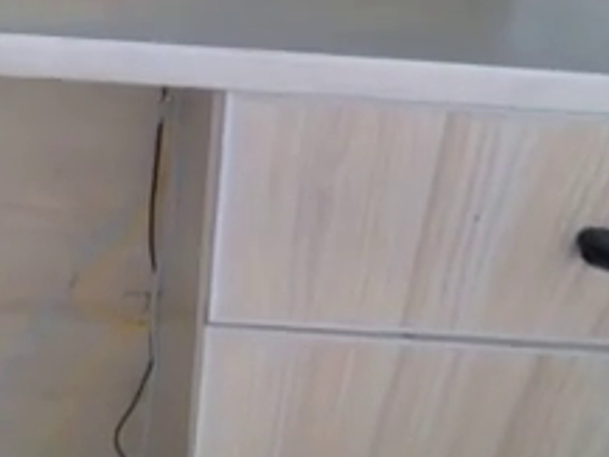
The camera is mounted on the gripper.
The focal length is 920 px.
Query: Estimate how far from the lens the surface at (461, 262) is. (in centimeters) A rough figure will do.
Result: 42cm from the camera.
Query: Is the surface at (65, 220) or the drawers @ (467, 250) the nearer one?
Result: The drawers @ (467, 250), it seems.
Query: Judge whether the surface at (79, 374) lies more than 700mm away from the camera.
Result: Yes.
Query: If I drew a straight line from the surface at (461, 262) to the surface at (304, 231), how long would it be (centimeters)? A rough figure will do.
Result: roughly 7cm
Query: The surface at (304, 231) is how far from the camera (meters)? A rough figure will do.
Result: Its depth is about 0.41m.
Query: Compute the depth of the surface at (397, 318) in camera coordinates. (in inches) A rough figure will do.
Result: Its depth is about 17in.
